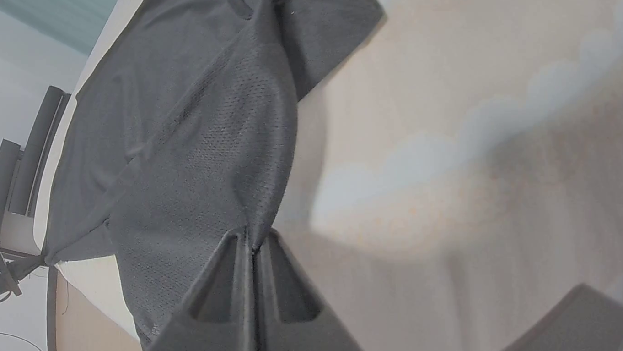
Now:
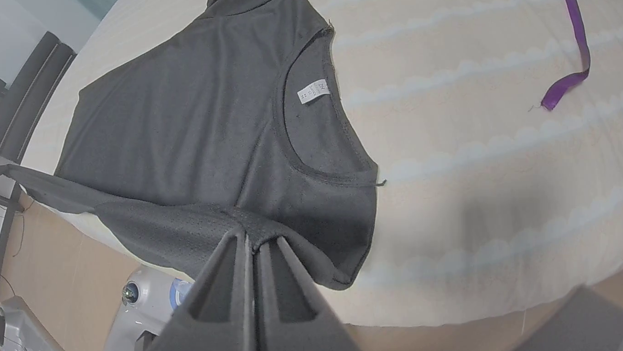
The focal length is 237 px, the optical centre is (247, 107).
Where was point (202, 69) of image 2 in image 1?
[161, 53]
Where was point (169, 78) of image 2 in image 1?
[130, 80]
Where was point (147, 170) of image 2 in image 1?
[109, 207]
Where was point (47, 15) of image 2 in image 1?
[46, 70]
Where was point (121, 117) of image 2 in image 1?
[92, 145]
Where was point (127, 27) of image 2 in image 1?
[104, 50]
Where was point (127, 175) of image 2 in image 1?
[95, 218]
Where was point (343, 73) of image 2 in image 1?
out of view
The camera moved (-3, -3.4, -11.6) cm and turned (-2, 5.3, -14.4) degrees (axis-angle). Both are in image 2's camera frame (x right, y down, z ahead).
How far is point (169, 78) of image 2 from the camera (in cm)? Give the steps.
In image 1: (130, 80)
Lens distortion: too large to triangulate
Depth ≈ 38.6 cm
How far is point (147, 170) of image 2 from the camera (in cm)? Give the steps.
In image 1: (109, 207)
Lens distortion: too large to triangulate
Depth ≈ 29.7 cm
